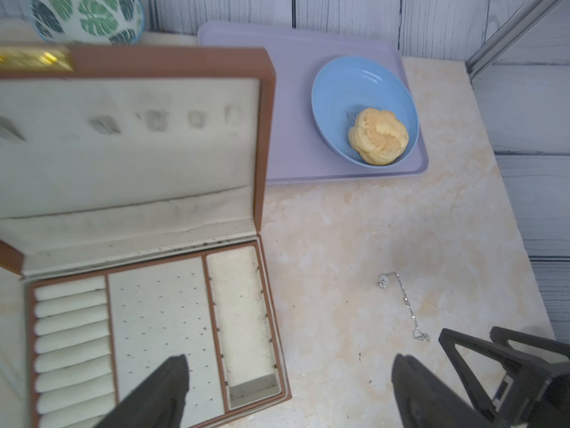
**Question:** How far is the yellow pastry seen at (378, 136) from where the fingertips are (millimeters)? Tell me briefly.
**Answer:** The yellow pastry seen at (378, 136) is 366 mm away.

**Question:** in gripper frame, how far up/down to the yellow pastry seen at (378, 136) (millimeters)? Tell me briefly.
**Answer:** It's 37 mm up.

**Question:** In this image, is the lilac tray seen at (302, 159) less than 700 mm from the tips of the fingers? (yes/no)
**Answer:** yes

